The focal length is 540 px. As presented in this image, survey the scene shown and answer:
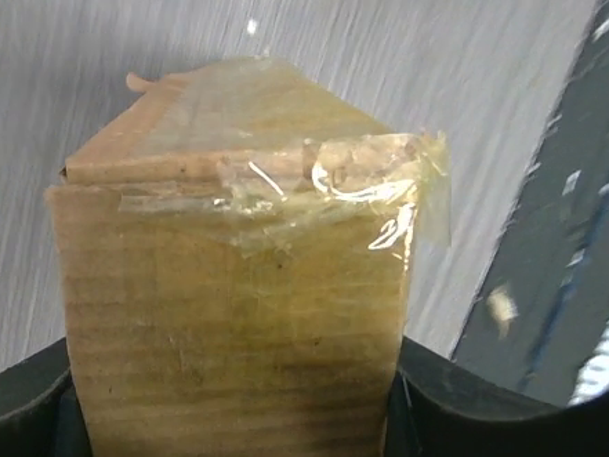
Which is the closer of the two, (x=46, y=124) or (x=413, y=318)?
(x=46, y=124)

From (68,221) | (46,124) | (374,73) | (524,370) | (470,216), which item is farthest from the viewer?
(524,370)

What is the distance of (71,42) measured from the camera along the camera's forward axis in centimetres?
26.4

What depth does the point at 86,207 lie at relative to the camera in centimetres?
6.9

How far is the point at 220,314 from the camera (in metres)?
0.077

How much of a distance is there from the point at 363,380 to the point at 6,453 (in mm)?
52

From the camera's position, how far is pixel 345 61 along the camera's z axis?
0.994ft

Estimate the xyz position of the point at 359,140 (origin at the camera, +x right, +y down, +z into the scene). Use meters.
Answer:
(0.008, -0.013, 0.079)

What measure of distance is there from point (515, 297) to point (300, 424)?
313 millimetres

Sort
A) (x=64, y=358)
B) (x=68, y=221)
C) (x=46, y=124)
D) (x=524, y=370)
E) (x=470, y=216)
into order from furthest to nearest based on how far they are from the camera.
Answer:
(x=524, y=370)
(x=470, y=216)
(x=46, y=124)
(x=64, y=358)
(x=68, y=221)

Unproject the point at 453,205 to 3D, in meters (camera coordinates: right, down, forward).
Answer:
(0.090, -0.014, 0.341)

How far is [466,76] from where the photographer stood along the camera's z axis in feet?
1.061

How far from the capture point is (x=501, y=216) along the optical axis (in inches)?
13.84

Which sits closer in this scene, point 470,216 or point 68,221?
point 68,221

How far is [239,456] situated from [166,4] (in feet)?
0.811

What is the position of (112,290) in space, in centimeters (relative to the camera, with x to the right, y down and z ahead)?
(-2.7, 0.9, 7.3)

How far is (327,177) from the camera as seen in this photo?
7.5cm

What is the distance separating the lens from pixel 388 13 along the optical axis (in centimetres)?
30.3

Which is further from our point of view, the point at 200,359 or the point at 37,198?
the point at 37,198

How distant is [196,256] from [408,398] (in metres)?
0.038

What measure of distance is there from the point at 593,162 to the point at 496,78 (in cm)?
8.9

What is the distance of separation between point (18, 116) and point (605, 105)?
0.343 metres

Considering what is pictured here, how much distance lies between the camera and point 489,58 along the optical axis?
0.325m
